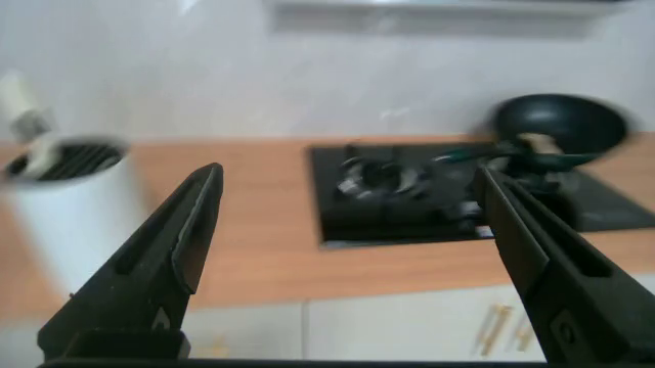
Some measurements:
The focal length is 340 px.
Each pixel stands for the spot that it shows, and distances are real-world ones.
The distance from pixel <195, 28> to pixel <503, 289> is 88 cm.
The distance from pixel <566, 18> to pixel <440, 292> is 85 cm.
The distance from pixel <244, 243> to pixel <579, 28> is 105 cm.
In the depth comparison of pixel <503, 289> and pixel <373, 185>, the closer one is pixel <503, 289>.
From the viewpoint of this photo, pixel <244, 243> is 61 cm away.
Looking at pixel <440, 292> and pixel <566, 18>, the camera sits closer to pixel <440, 292>.
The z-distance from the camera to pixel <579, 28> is 91 cm.
